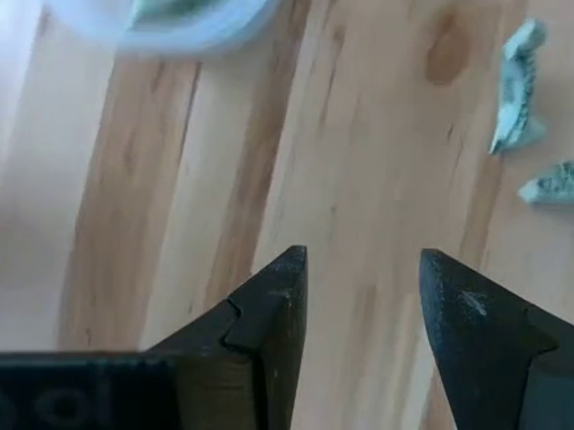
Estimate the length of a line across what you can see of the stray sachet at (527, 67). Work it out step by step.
Real size ≈ 5.0 cm
Edge pixels: (517, 147), (533, 20)
Size in pixels = √((533 - 517)² + (147 - 20)²) = 128 px
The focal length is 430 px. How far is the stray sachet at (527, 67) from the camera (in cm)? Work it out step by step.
Depth = focal length × real size / size in pixels = 430 × 5.0 / 128 = 16.8 cm
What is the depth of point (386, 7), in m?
0.19
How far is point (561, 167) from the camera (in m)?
0.18
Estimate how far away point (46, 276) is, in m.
0.20
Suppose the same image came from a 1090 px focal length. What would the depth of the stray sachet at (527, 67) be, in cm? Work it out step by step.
Depth = focal length × real size / size in pixels = 1090 × 5.0 / 128 = 42.6 cm
